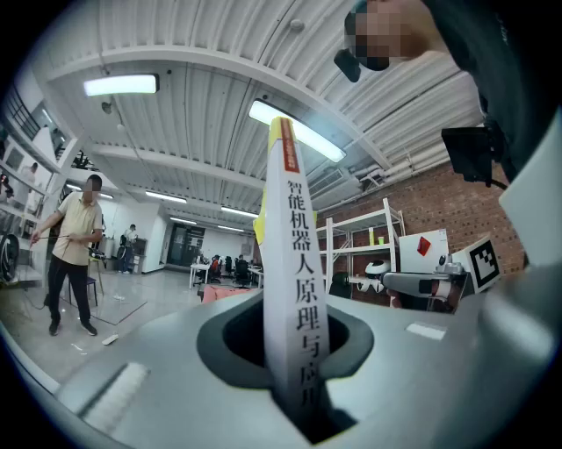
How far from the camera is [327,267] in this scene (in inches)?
80.91

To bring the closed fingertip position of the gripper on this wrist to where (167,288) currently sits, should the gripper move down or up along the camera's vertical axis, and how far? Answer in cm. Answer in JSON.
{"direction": "down", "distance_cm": 184.8}

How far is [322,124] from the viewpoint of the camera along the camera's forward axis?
4.818 ft

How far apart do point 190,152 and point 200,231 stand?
15.356ft

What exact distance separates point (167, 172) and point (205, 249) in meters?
3.928

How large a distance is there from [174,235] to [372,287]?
23.501ft

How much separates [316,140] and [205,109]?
150.6cm

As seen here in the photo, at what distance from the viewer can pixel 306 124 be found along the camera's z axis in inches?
46.11

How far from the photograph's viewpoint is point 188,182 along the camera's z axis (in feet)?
9.952

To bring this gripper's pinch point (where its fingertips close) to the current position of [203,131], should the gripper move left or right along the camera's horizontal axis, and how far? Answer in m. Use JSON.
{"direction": "left", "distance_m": 1.186}

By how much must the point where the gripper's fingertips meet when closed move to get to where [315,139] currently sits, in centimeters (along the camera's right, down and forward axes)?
(38.4, -100.7, 121.0)

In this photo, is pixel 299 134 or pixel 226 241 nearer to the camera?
pixel 299 134

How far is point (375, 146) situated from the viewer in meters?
1.564

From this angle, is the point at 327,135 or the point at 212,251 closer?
the point at 327,135

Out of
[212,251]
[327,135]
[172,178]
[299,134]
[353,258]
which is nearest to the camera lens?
[299,134]

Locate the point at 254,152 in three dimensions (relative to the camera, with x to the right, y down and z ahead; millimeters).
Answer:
(-456, -1252, 2104)

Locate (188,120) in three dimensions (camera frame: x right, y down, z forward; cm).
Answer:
(-133.3, -150.8, 139.4)

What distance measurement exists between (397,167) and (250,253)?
6378 mm

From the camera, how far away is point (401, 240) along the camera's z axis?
3.927 feet

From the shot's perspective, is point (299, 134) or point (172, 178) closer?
point (299, 134)

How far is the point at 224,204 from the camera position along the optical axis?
4.382 m

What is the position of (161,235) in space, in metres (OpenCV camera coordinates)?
(-5.197, 0.475, 4.632)

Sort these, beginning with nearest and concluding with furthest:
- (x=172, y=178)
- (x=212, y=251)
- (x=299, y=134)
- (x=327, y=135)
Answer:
1. (x=299, y=134)
2. (x=327, y=135)
3. (x=172, y=178)
4. (x=212, y=251)

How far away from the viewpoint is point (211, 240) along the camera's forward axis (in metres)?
5.769

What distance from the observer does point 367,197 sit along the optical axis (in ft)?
7.566

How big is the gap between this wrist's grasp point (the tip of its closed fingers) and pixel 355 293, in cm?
247.0

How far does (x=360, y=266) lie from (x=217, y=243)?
18.967 ft
